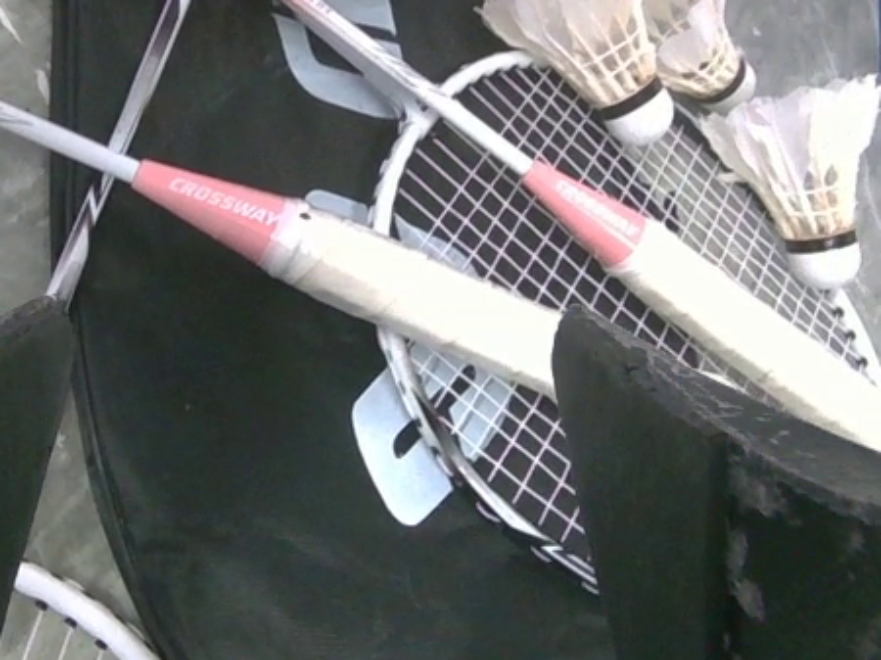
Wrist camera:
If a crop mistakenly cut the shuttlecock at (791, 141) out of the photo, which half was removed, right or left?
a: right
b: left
a
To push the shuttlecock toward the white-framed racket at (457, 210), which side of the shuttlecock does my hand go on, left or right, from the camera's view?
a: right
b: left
a
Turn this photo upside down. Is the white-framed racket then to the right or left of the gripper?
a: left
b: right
a
